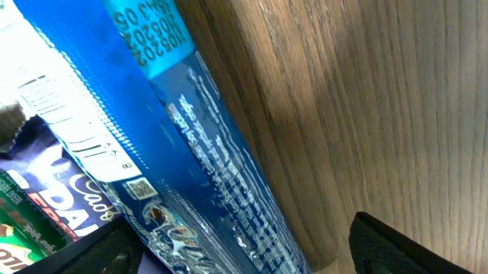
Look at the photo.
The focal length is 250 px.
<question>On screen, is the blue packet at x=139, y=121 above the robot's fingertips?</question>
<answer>Yes</answer>
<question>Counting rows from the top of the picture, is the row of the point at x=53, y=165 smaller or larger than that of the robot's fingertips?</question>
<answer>Smaller</answer>
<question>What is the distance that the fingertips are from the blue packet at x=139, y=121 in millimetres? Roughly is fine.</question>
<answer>Roughly 59mm</answer>
